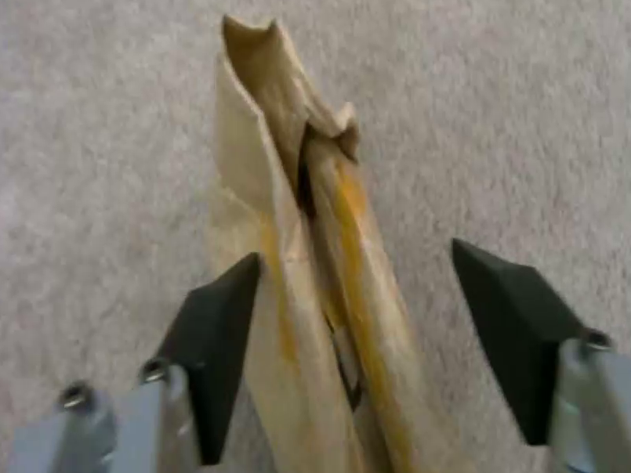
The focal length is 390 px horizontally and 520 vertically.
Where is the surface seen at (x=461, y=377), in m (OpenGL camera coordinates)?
(0.059, -0.043, -0.155)

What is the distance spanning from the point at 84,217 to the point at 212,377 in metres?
0.108

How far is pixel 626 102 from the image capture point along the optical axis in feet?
0.641

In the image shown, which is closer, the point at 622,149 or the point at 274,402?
the point at 274,402

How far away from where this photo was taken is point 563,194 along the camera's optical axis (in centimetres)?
17.9

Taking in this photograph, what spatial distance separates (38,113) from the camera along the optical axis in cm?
17.1

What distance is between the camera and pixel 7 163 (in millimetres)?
164

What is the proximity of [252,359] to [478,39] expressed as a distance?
6.60 inches

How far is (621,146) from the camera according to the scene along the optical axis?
188 millimetres

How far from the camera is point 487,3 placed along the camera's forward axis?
0.206m

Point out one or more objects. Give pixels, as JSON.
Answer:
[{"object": "crumpled brown paper bag", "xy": [295, 211]}]

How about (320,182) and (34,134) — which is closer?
(320,182)

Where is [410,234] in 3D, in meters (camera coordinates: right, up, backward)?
(0.042, 0.001, -0.169)

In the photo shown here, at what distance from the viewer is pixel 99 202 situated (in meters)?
0.162

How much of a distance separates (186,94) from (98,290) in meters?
0.074

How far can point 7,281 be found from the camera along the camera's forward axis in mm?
152
